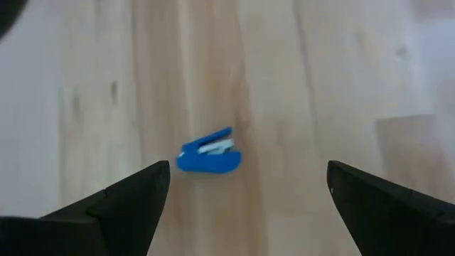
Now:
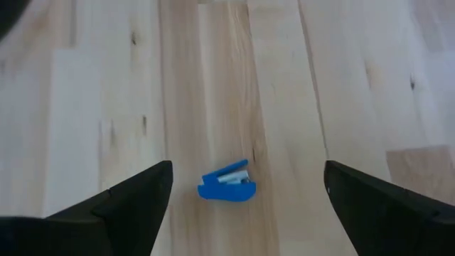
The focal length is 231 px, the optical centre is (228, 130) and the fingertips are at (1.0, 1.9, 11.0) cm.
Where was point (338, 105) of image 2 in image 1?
[327, 74]
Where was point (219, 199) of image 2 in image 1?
[199, 171]
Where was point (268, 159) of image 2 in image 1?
[253, 129]
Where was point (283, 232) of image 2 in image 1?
[268, 204]
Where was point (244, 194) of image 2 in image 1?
[227, 165]
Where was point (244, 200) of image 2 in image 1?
[227, 171]
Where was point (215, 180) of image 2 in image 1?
[195, 149]
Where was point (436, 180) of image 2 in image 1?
[421, 149]
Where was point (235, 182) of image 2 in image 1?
[217, 152]
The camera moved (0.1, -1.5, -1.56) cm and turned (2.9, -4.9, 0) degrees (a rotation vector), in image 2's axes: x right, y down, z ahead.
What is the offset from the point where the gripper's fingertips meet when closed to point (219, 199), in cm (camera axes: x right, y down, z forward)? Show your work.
Match in image 1: (199, 171)
Lens distortion: small
With the camera's turn undone = (199, 171) rotated by (-2.9, 4.9, 0) degrees = (219, 183)
Parallax in y = 183 - 199 = -16 px
Pixels from centre = 183 - 130 = 53 px
Depth = (focal length * move down - pixels from centre * move ahead) / parallax = (231 * (-1.5) - 53 * (-1.56)) / (-16) = (-346.5 - (-82.68)) / (-16) = -263.82 / (-16) = 16.5 cm
Right of the camera = (x - centre x) * depth / focal length = (219 - 228) * 16.5 / 231 = -0.6 cm
Down from the camera = (y - centre y) * depth / focal length = (199 - 130) * 16.5 / 231 = 4.9 cm
From the fingertips = (right, down, depth) - fingertips = (-0.6, 4.9, 16.5) - (1.0, 1.9, 11.0) = (-1.6, 3.0, 5.5) cm
Between the fingers? no
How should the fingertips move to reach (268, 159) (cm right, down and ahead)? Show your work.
Match in image 1: (253, 129)
Lens distortion: small
With the camera's turn undone = (253, 129) rotated by (-2.9, 4.9, 0) degrees = (273, 141)
Parallax in y = 141 - 159 = -18 px
Pixels from centre = 141 - 130 = 11 px
Depth = (focal length * move down - pixels from centre * move ahead) / parallax = (231 * (-1.5) - 11 * (-1.56)) / (-18) = (-346.5 - (-17.16)) / (-18) = -329.34 / (-18) = 18.3 cm
Right of the camera = (x - centre x) * depth / focal length = (268 - 228) * 18.3 / 231 = 3.2 cm
Down from the camera = (y - centre y) * depth / focal length = (159 - 130) * 18.3 / 231 = 2.3 cm
From the fingertips = (right, down, depth) - fingertips = (3.2, 2.3, 18.3) - (1.0, 1.9, 11.0) = (2.2, 0.4, 7.3) cm
Between the fingers? no
